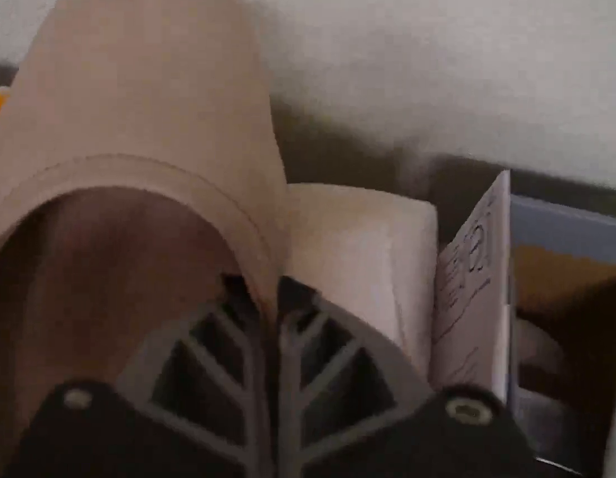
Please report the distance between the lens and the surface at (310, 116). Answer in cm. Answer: I'd say 28.7 centimeters.
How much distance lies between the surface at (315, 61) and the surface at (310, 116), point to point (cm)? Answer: Estimated: 4.5 centimeters.
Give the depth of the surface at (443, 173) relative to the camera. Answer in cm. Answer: Depth: 32.7 centimeters.
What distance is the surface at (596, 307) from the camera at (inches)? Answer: The surface at (596, 307) sits about 11.2 inches away.
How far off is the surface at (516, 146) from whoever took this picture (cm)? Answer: The surface at (516, 146) sits about 29.4 centimeters away.
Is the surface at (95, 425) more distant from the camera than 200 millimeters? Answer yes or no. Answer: no
